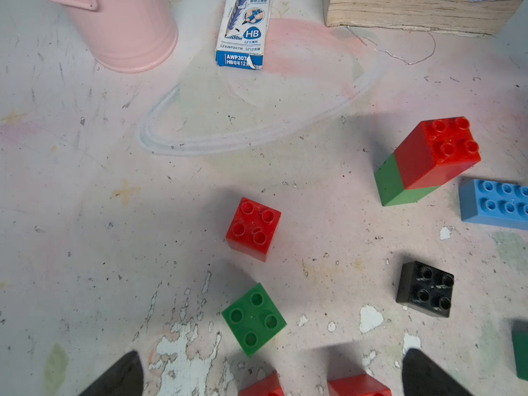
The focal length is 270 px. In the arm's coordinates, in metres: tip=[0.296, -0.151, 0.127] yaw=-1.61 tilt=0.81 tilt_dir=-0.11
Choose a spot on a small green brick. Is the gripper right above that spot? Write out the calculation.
Small green brick: pixel (253, 319)
Spot straight below the gripper: (263, 330)
Error right in the picture ~ -0.006 m
Error up in the picture ~ 0.007 m
Picture right, in the arm's axes = (cos(yaw), sin(yaw)) = (cos(-1.61), sin(-1.61)) = (-0.039, -0.999)
Picture up, in the arm's axes = (-sin(yaw), cos(yaw)) = (0.999, -0.039)
Move = error right * picture right + error up * picture up = -0.006 * (-0.039, -0.999) + 0.007 * (0.999, -0.039) = (0.007, 0.006) m
New position = tip + move = (0.296, -0.151) + (0.007, 0.006) = (0.303, -0.145) m
Distance to move = sqrt(0.007**2 + 0.006**2) = 0.009 m
Lined up (within 0.02 m)? 0.009 < 0.02, so yes
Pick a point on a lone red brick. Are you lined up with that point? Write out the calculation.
Lone red brick: pixel (253, 228)
Spot straight below the gripper: (263, 330)
Error right in the picture ~ -0.007 m
Error up in the picture ~ 0.063 m
Picture right, in the arm's axes = (cos(yaw), sin(yaw)) = (cos(-1.61), sin(-1.61)) = (-0.039, -0.999)
Picture up, in the arm's axes = (-sin(yaw), cos(yaw)) = (0.999, -0.039)
Move = error right * picture right + error up * picture up = -0.007 * (-0.039, -0.999) + 0.063 * (0.999, -0.039) = (0.063, 0.005) m
New position = tip + move = (0.296, -0.151) + (0.063, 0.005) = (0.359, -0.146) m
Distance to move = sqrt(0.063**2 + 0.005**2) = 0.063 m
Lined up (within 0.02 m)? 0.063 >= 0.02, so no
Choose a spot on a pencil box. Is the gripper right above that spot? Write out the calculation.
Pencil box: pixel (246, 12)
Spot straight below the gripper: (263, 330)
Error right in the picture ~ -0.018 m
Error up in the picture ~ 0.293 m
Picture right, in the arm's axes = (cos(yaw), sin(yaw)) = (cos(-1.61), sin(-1.61)) = (-0.039, -0.999)
Picture up, in the arm's axes = (-sin(yaw), cos(yaw)) = (0.999, -0.039)
Move = error right * picture right + error up * picture up = -0.018 * (-0.039, -0.999) + 0.293 * (0.999, -0.039) = (0.293, 0.007) m
New position = tip + move = (0.296, -0.151) + (0.293, 0.007) = (0.589, -0.144) m
Distance to move = sqrt(0.293**2 + 0.007**2) = 0.293 m
Lined up (within 0.02 m)? 0.293 >= 0.02, so no
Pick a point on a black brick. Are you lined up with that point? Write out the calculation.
Black brick: pixel (424, 288)
Spot straight below the gripper: (263, 330)
Error right in the picture ~ 0.124 m
Error up in the picture ~ 0.025 m
Picture right, in the arm's axes = (cos(yaw), sin(yaw)) = (cos(-1.61), sin(-1.61)) = (-0.039, -0.999)
Picture up, in the arm's axes = (-sin(yaw), cos(yaw)) = (0.999, -0.039)
Move = error right * picture right + error up * picture up = 0.124 * (-0.039, -0.999) + 0.025 * (0.999, -0.039) = (0.020, -0.125) m
New position = tip + move = (0.296, -0.151) + (0.020, -0.125) = (0.316, -0.276) m
Distance to move = sqrt(0.020**2 + (-0.125)**2) = 0.127 m
Lined up (within 0.02 m)? 0.127 >= 0.02, so no
